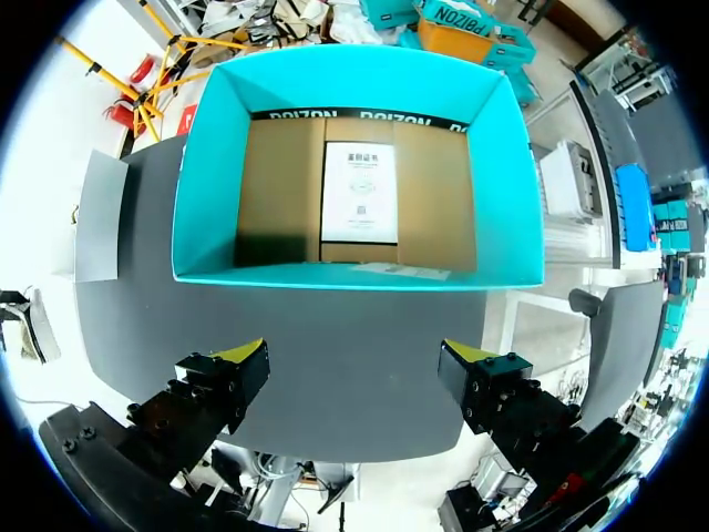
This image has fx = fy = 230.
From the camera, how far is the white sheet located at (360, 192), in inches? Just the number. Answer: 13.6
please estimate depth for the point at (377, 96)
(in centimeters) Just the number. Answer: 28.3
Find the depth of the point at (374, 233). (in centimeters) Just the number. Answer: 34.8
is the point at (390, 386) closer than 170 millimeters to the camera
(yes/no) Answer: No.
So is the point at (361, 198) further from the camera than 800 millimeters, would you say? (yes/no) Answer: No.
